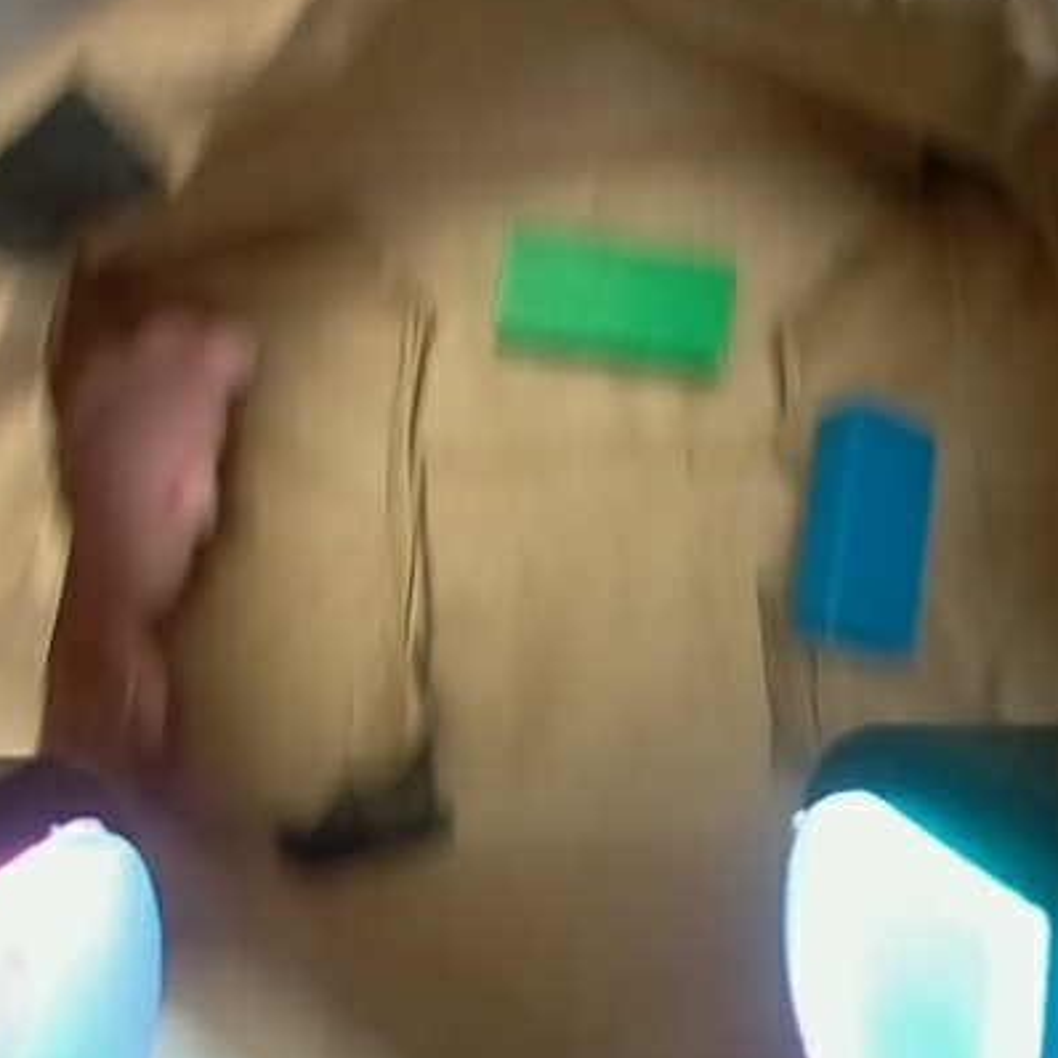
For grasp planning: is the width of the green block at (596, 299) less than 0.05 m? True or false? True
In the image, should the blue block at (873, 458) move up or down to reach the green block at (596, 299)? Up
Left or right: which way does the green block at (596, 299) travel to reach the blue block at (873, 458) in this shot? Right
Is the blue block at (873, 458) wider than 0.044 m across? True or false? False
